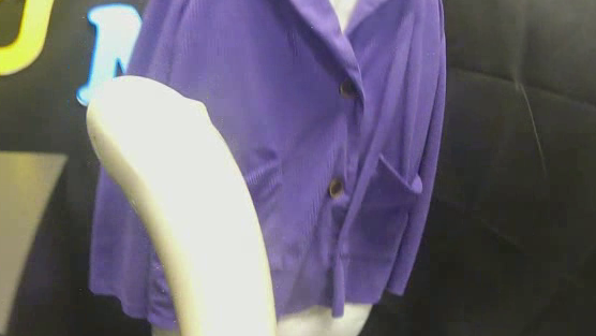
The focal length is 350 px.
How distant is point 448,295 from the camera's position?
70.3cm

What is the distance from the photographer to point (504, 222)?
0.626 meters

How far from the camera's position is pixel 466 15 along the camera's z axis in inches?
28.47

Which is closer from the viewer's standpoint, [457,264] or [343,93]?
[343,93]

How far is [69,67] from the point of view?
583mm

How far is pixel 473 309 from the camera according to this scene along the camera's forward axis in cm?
64.1

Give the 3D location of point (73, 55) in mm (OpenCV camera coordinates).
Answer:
(-441, -284, 582)

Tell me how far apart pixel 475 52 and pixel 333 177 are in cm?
64.1

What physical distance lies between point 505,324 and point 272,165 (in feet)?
2.100

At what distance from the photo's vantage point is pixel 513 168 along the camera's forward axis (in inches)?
24.53

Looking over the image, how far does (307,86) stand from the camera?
0.304 meters

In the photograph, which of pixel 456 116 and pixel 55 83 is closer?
pixel 55 83

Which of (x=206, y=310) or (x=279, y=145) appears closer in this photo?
(x=206, y=310)

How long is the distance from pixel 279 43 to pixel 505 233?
0.611 m

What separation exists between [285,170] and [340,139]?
0.059 metres

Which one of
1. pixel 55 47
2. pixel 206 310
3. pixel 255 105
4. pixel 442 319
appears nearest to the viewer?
pixel 206 310

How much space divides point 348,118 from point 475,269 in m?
0.564

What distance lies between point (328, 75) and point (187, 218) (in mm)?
235

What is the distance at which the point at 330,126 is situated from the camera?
1.037 ft

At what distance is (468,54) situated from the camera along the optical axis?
0.724 metres

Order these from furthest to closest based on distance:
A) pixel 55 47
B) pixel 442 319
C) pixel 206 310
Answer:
pixel 442 319, pixel 55 47, pixel 206 310

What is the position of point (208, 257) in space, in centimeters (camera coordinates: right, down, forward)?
(-2.7, 3.2, 10.4)

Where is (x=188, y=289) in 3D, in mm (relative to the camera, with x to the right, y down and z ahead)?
(-34, 43, 100)
